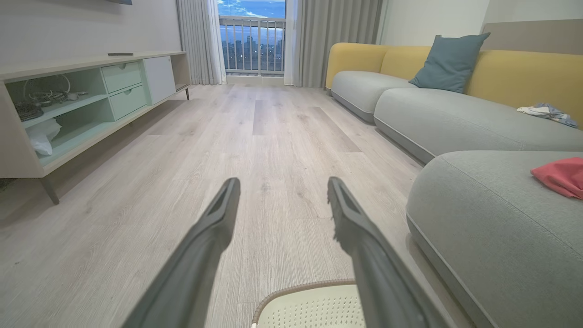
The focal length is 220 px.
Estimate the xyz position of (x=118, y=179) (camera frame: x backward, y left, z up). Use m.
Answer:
(-1.045, 0.820, -0.109)

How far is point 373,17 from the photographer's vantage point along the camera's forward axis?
3.58m

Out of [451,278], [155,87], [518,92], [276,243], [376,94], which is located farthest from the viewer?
[376,94]

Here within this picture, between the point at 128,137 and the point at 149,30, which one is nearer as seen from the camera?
the point at 128,137

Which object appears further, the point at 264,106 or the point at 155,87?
the point at 264,106

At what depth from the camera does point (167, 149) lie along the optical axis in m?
1.36

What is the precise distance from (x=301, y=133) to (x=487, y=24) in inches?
69.04

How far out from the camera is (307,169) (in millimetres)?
1222

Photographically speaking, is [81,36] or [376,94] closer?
[81,36]

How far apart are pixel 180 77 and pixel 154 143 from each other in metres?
1.20

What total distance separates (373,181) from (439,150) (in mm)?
398

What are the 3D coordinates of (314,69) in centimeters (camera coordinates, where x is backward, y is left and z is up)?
(-378.5, -41.6, 148.9)

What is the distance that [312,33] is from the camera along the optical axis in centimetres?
357.8

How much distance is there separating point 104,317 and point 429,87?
2238 millimetres

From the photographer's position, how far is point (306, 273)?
65.6cm

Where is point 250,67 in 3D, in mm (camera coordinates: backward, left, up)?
(-3862, 679, 1543)

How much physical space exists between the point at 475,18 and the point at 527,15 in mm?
374

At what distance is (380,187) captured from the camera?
1087mm

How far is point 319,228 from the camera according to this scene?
826mm

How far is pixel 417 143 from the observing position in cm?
134.0

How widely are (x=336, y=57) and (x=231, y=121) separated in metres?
1.83

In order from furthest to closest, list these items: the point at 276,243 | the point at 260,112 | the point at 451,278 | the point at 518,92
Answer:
the point at 260,112 > the point at 518,92 > the point at 276,243 > the point at 451,278

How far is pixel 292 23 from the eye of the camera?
356.8cm
